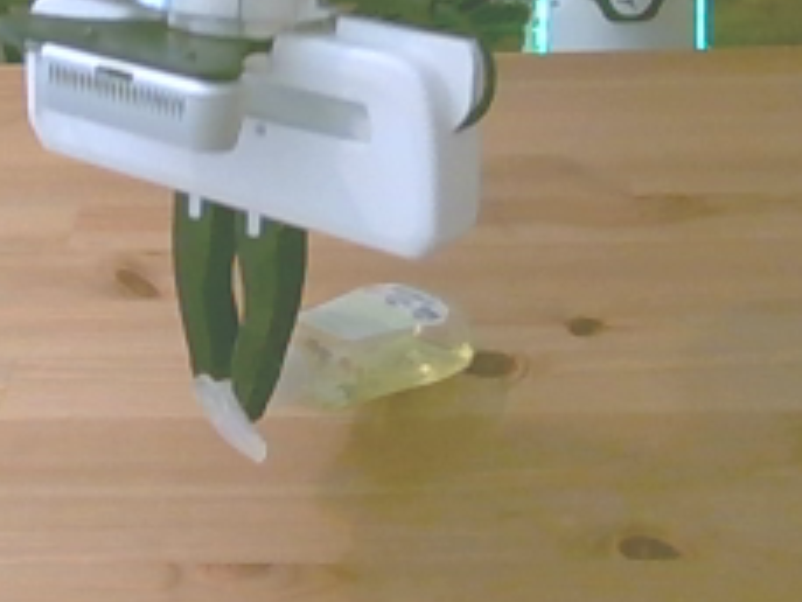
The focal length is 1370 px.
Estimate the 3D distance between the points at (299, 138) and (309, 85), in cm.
2.0
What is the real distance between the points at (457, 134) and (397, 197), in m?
0.03
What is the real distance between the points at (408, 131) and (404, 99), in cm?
1.1
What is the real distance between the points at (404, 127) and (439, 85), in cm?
1.9
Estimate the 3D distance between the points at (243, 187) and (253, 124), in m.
0.03
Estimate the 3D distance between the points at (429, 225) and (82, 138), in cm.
16.5
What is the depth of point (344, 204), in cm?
49.6
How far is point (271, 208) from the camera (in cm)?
51.8
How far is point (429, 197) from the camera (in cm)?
47.7
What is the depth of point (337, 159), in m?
0.49
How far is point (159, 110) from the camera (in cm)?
53.4
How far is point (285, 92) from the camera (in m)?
0.50
